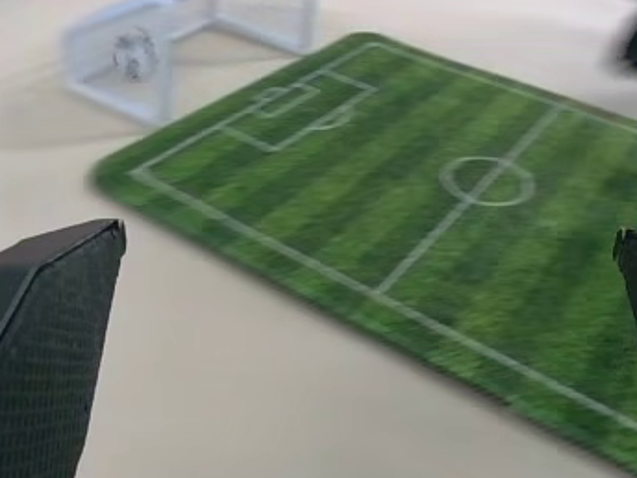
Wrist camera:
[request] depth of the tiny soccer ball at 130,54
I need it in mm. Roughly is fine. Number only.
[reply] 316
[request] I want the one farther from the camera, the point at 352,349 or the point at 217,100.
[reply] point at 217,100
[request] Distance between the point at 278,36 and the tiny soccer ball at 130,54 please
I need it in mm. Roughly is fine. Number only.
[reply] 87
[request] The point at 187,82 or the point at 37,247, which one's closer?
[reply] point at 37,247
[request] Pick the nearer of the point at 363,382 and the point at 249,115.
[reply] point at 363,382
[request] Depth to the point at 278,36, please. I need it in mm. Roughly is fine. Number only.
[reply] 373
